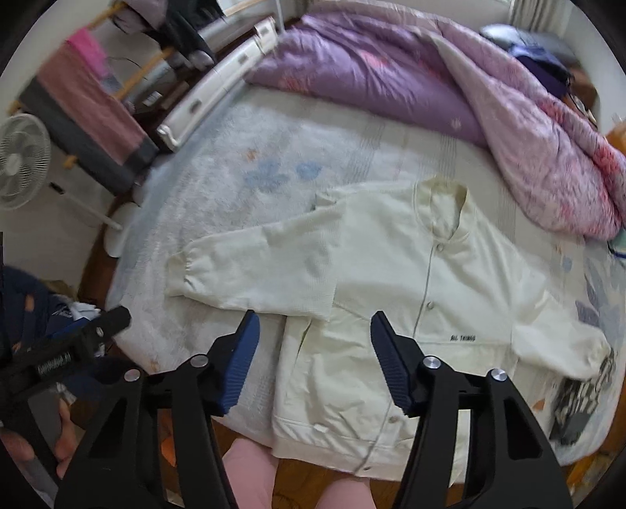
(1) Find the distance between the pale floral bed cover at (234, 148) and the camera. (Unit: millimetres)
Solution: around 640 millimetres
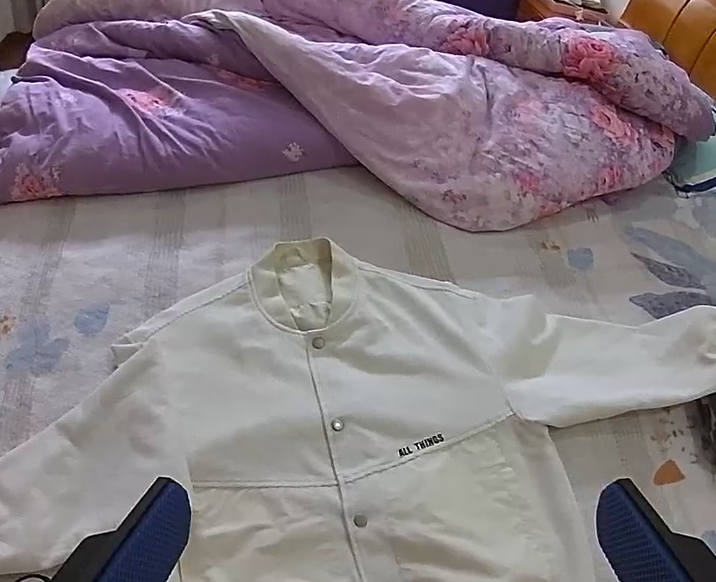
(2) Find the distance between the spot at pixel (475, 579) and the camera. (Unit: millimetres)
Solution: around 505 millimetres
